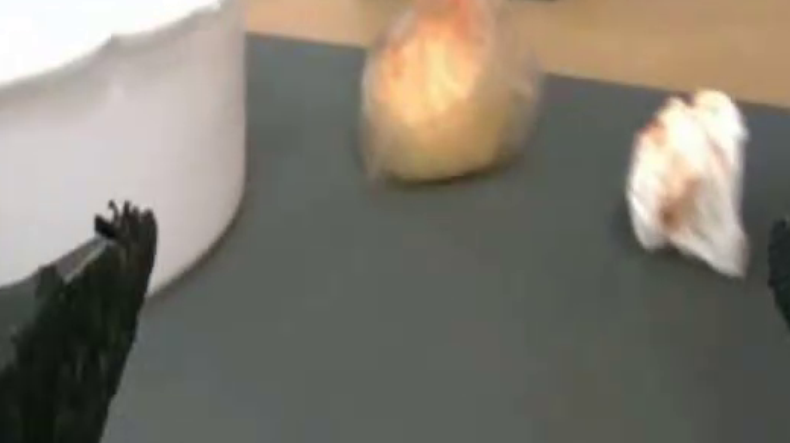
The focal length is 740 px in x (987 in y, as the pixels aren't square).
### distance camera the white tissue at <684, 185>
approx. 29.8 centimetres

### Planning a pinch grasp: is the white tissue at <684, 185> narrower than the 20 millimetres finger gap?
no

